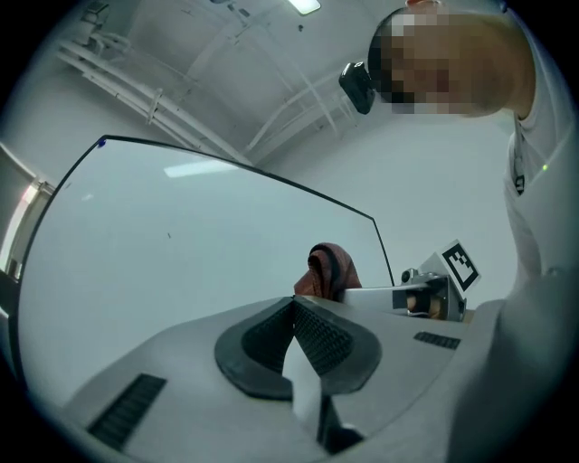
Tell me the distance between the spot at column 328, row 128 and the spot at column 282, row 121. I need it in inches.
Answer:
roughly 27.2 in
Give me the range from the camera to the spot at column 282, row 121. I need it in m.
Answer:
roughly 1.725 m
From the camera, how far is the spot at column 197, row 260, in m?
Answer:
roughly 0.228 m
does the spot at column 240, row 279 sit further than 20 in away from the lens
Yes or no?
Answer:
no
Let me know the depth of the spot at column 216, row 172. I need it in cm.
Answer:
roughly 32.8 cm
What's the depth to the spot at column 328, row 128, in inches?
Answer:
roughly 63.4 in
